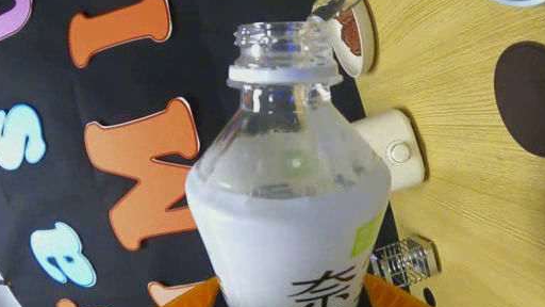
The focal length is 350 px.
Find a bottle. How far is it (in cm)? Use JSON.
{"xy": [286, 183], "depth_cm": 8.6}
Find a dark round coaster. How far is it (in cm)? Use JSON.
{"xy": [537, 91], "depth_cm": 20.9}
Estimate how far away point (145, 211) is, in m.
0.754
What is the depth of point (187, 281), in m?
0.763
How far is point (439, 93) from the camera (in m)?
0.366
